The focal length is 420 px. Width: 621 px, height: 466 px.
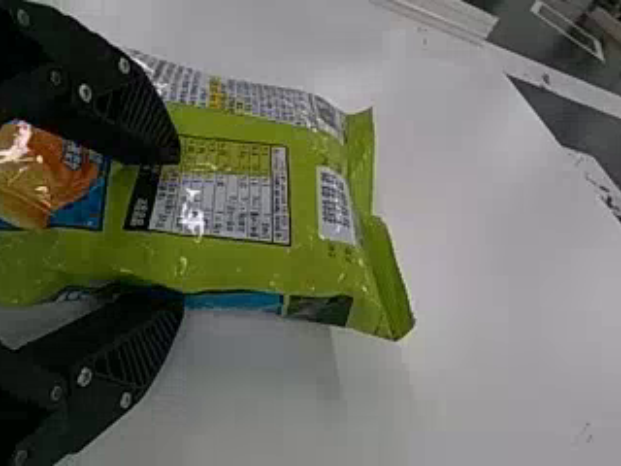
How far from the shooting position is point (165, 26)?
34.9 cm

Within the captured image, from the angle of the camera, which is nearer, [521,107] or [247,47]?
[247,47]

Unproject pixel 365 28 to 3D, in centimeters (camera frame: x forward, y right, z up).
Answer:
(52.2, 6.9, 25.6)

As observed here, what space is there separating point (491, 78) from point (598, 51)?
20.081ft

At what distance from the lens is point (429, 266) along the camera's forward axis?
281 millimetres

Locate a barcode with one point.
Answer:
(338, 206)

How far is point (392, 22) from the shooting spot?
0.57m

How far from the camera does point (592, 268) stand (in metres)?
0.36

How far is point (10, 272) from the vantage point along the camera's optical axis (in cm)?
17.4

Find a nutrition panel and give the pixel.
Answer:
(224, 195)

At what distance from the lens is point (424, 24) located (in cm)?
61.7

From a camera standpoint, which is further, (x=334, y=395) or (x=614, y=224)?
(x=614, y=224)

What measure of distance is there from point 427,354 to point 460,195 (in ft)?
0.56

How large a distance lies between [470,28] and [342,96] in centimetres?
38.5

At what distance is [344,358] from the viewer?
211 mm

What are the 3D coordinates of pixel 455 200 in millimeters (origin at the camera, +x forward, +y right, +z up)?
(345, 119, 26)

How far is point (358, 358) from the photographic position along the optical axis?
214 mm

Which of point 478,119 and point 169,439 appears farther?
point 478,119

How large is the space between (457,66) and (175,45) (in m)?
0.38
